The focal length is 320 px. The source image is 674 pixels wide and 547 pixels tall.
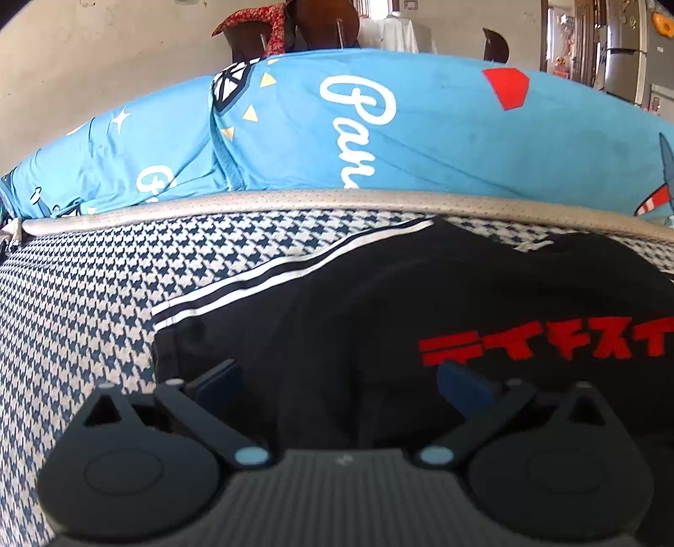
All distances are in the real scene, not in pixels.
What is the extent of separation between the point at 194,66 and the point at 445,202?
168.3 centimetres

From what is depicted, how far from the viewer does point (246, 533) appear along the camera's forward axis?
0.038m

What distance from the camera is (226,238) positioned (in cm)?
31.7

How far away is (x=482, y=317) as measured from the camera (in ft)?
0.682

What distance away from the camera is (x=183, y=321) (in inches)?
9.20

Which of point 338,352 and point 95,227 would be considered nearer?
point 338,352

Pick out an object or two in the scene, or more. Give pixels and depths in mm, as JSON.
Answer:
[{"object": "black shirt", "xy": [379, 316], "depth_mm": 215}, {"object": "checked sofa", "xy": [84, 294], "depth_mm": 282}]

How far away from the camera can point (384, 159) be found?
33.4cm

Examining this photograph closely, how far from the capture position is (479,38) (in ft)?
5.896

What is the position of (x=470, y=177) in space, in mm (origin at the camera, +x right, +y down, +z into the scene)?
(146, -129, 325)

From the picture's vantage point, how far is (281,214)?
13.57 inches

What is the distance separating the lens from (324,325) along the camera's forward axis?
218mm

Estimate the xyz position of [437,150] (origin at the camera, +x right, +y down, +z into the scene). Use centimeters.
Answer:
(10.6, -15.7, 31.8)

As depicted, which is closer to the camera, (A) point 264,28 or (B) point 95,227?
(B) point 95,227

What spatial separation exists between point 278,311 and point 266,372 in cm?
5.2

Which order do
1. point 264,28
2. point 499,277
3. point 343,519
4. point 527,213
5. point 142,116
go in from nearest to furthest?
1. point 343,519
2. point 499,277
3. point 527,213
4. point 142,116
5. point 264,28

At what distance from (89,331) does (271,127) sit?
0.308 metres

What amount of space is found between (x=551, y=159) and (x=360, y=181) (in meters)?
0.239
